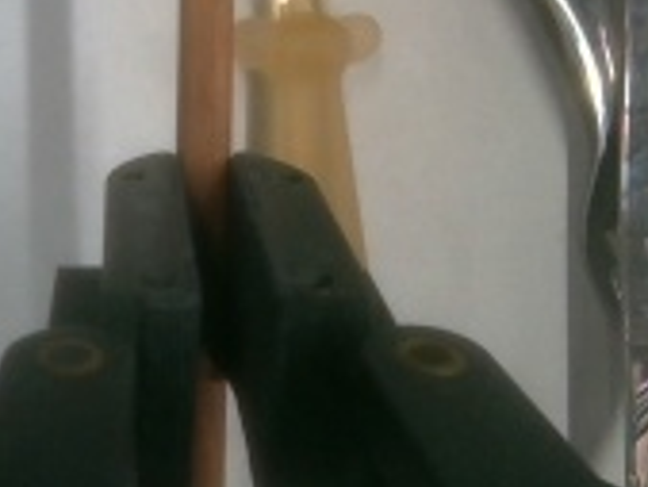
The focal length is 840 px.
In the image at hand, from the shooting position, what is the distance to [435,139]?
0.167m

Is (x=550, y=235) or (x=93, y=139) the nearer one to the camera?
(x=93, y=139)

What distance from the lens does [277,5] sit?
0.149 m

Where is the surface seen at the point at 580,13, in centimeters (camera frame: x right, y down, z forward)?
(4.7, -4.3, 16.7)

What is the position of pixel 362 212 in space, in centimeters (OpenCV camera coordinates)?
(0.6, -0.6, 16.3)

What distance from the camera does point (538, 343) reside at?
181mm

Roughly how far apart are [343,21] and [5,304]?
79mm

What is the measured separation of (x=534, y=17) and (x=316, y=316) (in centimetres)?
12.0

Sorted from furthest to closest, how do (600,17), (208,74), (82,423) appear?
(600,17) > (208,74) > (82,423)

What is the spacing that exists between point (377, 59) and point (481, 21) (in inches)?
0.89

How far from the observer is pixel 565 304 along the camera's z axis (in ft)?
0.597

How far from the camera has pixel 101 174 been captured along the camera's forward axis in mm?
143

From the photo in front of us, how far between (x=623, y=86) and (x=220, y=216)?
0.109 metres

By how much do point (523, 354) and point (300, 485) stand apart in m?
0.112

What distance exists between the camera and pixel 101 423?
0.058m

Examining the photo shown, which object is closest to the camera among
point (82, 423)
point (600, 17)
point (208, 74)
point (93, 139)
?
point (82, 423)

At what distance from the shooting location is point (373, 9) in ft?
0.523

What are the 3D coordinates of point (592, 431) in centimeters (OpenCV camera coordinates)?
(5.2, 3.7, 18.8)

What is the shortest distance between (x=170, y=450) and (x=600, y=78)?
0.422ft

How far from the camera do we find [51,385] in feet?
0.200

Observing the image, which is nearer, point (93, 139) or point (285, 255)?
point (285, 255)

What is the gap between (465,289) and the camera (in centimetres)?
17.3

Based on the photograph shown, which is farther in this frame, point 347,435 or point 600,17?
point 600,17
